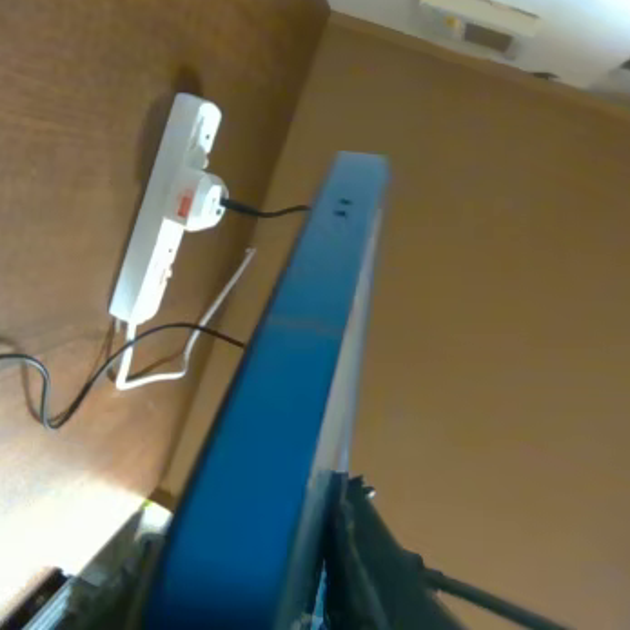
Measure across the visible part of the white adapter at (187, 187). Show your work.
Actual size ~ 20.4 cm
Edge pixels: (146, 320), (214, 106)
Size in the image = sqrt((214 - 146)**2 + (320 - 106)**2) = 225 px
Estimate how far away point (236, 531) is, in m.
0.061
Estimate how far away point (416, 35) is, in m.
0.803
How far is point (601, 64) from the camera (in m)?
0.652
